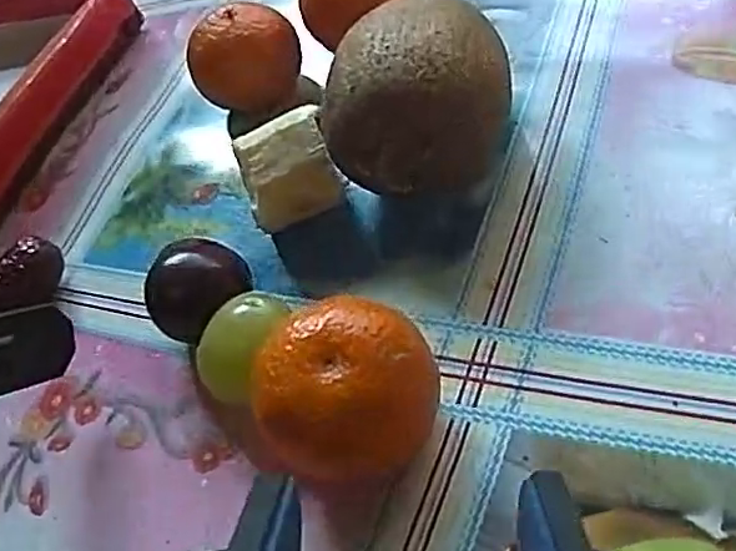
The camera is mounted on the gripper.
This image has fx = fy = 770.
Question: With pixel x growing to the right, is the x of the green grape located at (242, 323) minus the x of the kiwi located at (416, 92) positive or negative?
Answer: Negative.

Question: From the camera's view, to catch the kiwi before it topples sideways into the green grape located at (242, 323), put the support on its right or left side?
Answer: Left.

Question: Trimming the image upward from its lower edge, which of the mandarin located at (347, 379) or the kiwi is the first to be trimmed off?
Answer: The mandarin.

